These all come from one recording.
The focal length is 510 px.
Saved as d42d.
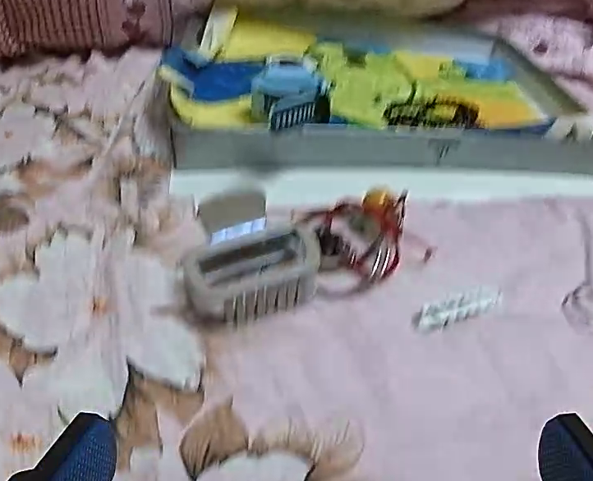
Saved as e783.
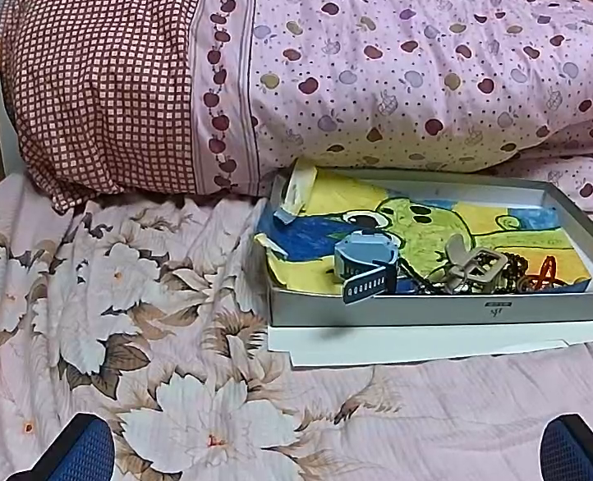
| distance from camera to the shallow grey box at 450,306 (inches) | 15.2 |
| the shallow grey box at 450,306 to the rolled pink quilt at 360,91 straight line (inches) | 9.7 |
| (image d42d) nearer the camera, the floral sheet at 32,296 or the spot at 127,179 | floral sheet at 32,296 |
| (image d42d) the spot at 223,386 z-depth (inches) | 7.9 |
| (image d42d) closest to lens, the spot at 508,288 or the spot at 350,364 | spot at 350,364 |
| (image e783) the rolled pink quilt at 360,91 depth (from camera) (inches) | 19.9 |
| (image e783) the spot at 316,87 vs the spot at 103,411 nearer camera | spot at 103,411 |
